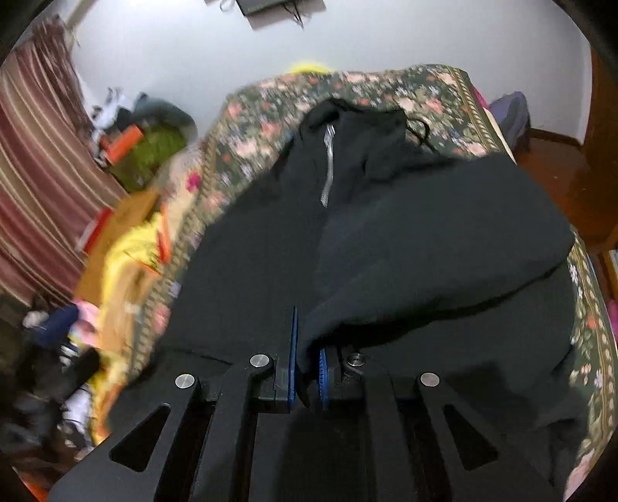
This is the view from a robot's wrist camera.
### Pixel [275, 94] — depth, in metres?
About 0.54 m from the camera.

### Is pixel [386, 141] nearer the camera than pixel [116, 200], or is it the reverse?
It's pixel [386, 141].

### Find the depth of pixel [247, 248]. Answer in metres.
Somewhere near 0.26 m.

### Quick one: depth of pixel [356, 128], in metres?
Looks like 0.27 m.

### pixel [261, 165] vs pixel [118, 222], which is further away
The more distant is pixel [118, 222].

